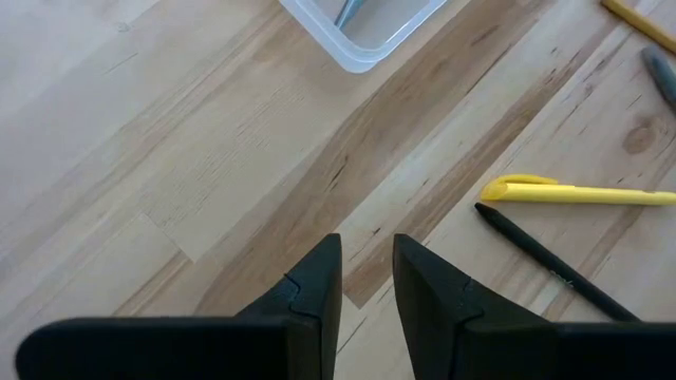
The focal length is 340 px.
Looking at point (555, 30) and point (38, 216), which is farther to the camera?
point (555, 30)

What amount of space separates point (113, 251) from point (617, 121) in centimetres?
33.8

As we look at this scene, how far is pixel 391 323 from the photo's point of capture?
8.01 inches

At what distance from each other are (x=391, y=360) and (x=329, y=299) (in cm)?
15.2

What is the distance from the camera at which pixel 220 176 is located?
0.202m

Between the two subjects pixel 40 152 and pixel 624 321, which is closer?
pixel 40 152

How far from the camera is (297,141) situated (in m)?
0.211

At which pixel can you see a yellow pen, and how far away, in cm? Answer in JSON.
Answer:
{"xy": [577, 190], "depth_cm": 22.0}

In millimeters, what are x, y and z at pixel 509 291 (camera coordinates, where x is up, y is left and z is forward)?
(-63, -107, 215)

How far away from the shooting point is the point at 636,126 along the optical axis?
0.242 meters

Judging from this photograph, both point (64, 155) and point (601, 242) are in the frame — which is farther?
point (601, 242)

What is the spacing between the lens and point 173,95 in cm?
20.5

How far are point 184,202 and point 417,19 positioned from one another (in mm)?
181

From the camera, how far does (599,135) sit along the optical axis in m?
0.237

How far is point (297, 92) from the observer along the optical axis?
0.704 ft

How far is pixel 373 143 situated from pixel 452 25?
10.2 centimetres

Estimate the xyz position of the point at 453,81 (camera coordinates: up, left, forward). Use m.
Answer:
(0.075, -0.076, 0.229)

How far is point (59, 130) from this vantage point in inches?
7.65
